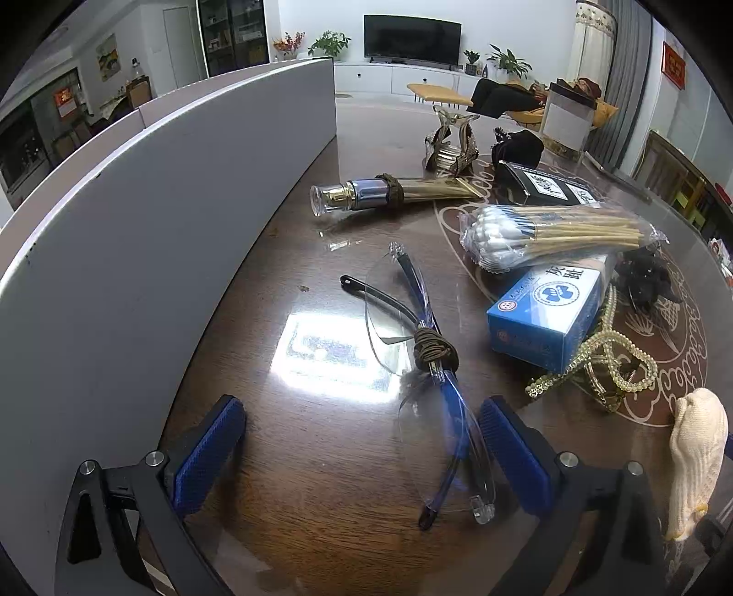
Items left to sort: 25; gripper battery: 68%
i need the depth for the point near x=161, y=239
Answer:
9.1 centimetres
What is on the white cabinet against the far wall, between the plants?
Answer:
It is a black flat-screen TV.
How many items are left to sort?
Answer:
25 items
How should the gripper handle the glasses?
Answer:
Grip them gently around the bundled middle, so the lenses and thin arms don't get bent or scratched.
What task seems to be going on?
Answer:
The gripper seems to be about to pick up the glasses with a hair tie around them from the table.
